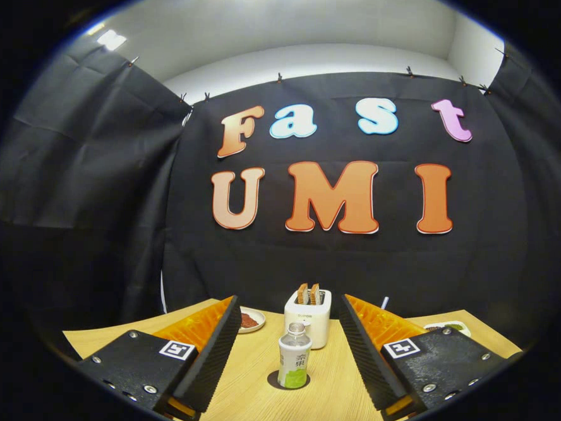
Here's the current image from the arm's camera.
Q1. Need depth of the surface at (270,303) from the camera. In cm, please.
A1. 77.2 cm

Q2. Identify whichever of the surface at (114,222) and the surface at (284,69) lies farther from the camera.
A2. the surface at (284,69)

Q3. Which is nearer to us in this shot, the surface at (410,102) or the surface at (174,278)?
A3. the surface at (410,102)

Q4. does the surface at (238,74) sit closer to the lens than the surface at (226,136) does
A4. no

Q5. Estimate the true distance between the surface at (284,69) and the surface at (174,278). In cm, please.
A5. 174.7 cm

